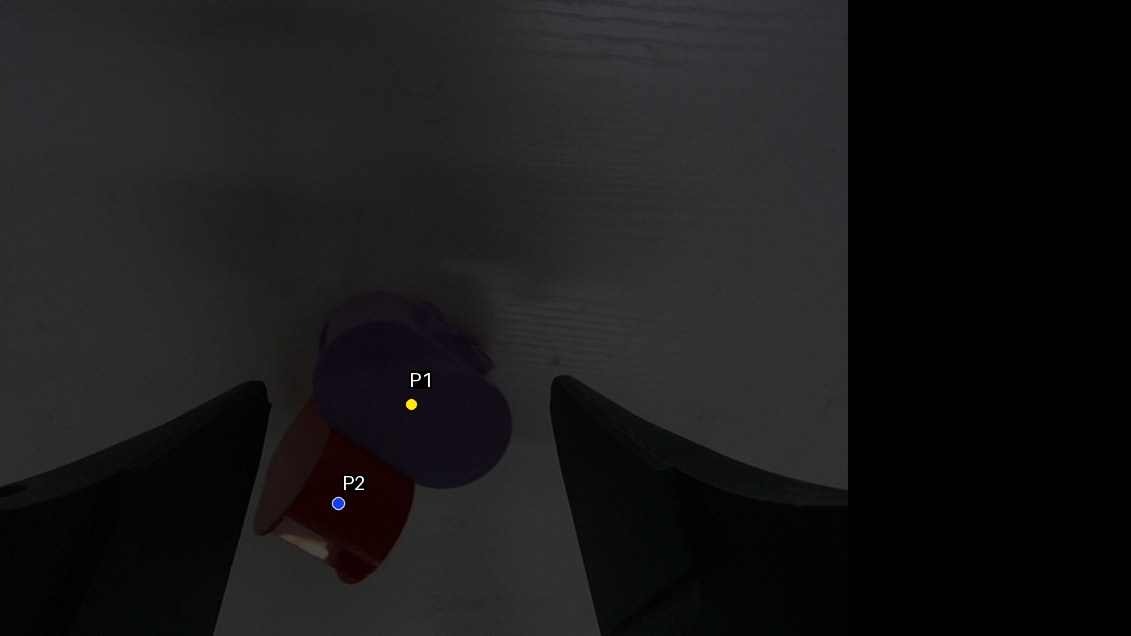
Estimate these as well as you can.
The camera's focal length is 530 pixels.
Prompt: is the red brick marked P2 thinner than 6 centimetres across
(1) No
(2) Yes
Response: 2

